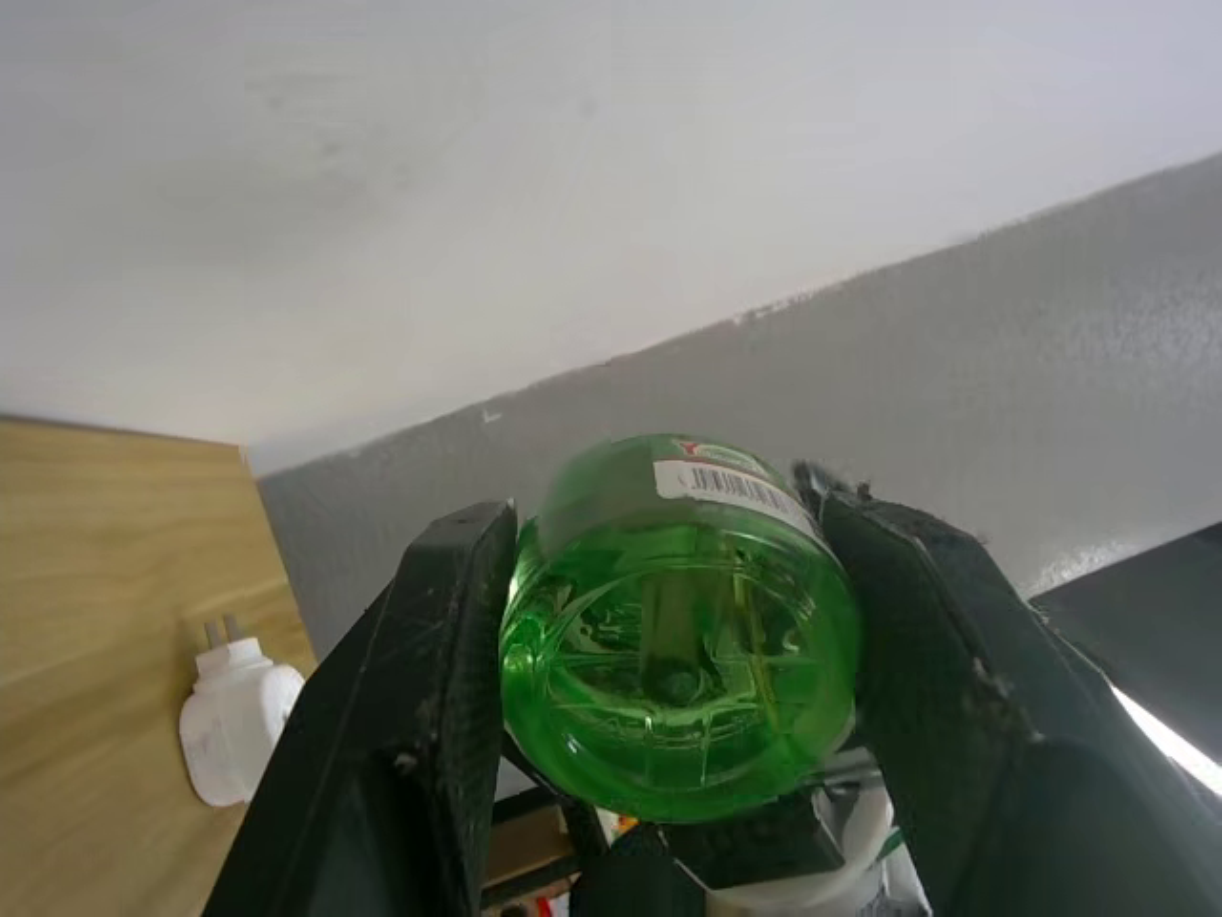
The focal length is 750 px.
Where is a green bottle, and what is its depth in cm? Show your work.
Position in the image: (625, 682)
Edges: (679, 436), (679, 820)
Apparent size = 820 − 436 = 384 px
True size ≈ 4.8 cm
Distance = focal length × true size ÷ apparent size = 750 × 4.8 ÷ 384 = 9.4 cm
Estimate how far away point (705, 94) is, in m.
0.240
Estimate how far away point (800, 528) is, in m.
0.082
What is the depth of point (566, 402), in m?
0.707
